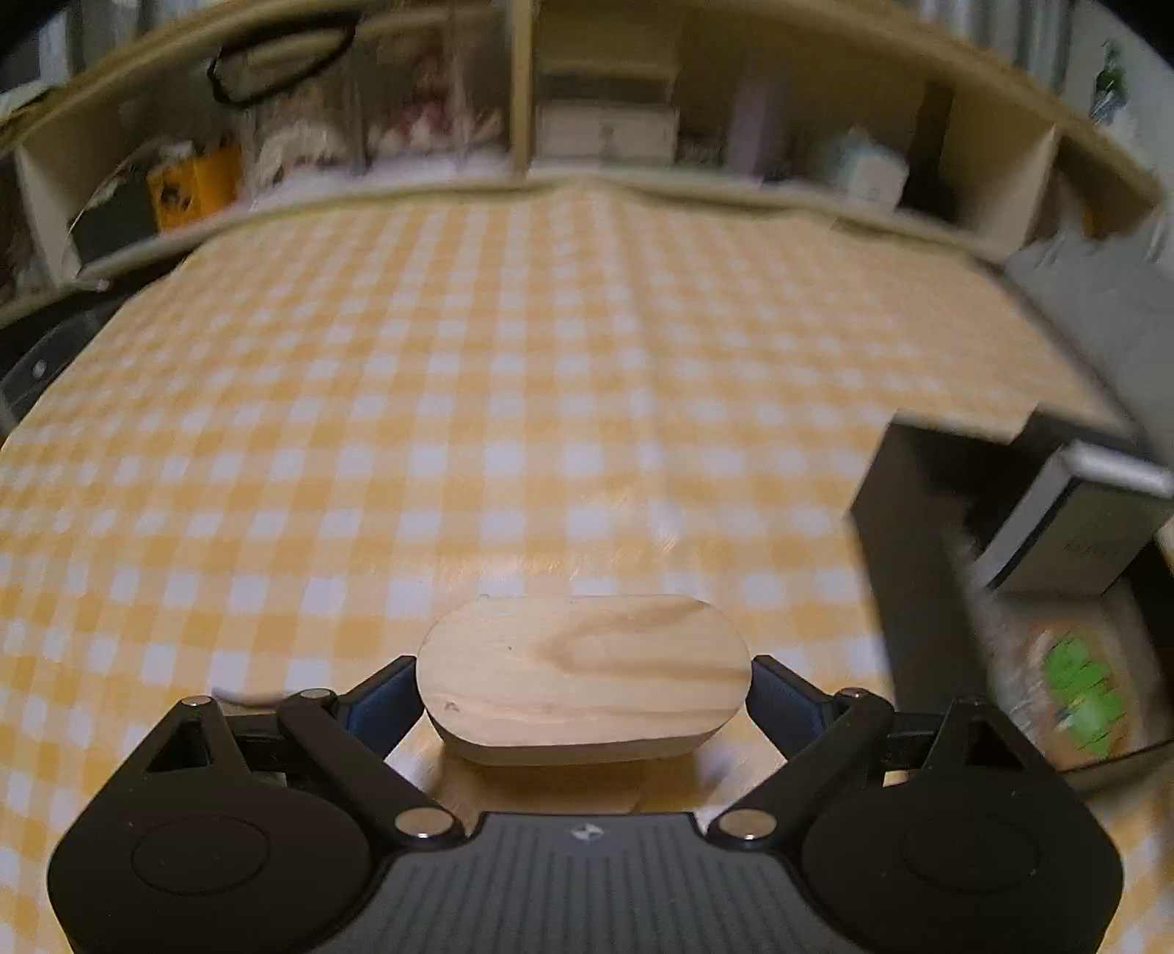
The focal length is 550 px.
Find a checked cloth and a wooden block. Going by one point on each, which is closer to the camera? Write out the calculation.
Checked cloth: at (514, 351), depth ~ 31.6 cm
Wooden block: at (585, 676), depth ~ 12.6 cm
Compare the depths: 12.6 < 31.6
Closer to the camera: wooden block
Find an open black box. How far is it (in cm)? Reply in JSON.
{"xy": [903, 557], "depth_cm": 20.3}
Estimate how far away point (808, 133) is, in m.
0.561
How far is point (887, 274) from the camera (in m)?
0.435
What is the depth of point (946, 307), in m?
0.416
